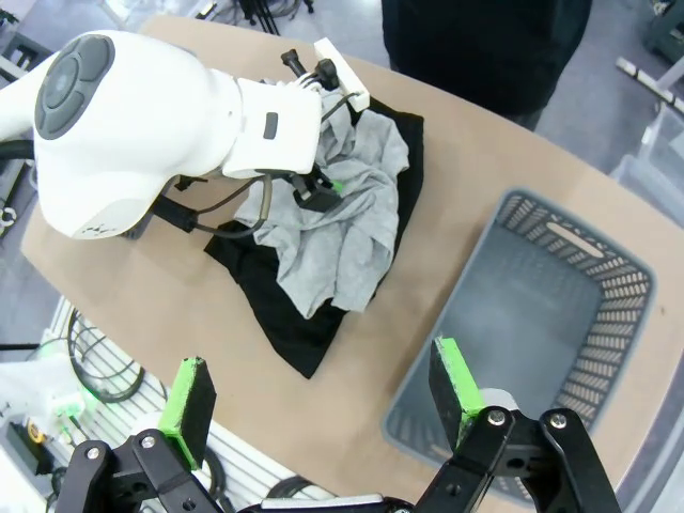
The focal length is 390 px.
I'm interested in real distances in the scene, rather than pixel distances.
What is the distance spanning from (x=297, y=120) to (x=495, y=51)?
1.266ft

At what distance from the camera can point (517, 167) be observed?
50.7 cm

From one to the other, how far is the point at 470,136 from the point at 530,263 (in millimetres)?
200

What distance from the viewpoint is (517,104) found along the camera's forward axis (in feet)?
1.959

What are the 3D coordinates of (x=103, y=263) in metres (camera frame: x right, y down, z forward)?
(-0.417, -0.005, 0.588)

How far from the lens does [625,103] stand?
1.311 metres

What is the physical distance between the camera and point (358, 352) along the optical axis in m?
0.509

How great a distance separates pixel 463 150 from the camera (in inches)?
20.58

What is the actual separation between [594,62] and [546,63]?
1.394 m

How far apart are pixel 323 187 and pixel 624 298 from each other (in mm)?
390

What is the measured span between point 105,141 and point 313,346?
0.378 metres

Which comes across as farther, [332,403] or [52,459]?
[52,459]

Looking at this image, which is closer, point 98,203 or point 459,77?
point 98,203

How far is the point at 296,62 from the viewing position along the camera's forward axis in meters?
0.321

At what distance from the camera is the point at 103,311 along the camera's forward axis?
22.73 inches

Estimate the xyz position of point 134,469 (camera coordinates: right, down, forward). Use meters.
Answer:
(-0.055, 0.054, 0.083)

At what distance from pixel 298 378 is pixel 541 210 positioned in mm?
376

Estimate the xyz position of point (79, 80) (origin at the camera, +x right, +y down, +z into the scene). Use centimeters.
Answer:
(-14.4, -10.1, 16.0)

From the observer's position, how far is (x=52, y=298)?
5.198 feet

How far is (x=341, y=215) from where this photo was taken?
46.8 cm

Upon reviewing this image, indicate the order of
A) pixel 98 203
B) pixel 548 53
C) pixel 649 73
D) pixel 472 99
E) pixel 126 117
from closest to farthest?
pixel 126 117
pixel 98 203
pixel 548 53
pixel 472 99
pixel 649 73

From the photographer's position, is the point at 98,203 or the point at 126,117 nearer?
the point at 126,117

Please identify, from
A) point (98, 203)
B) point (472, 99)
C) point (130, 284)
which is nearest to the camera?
point (98, 203)
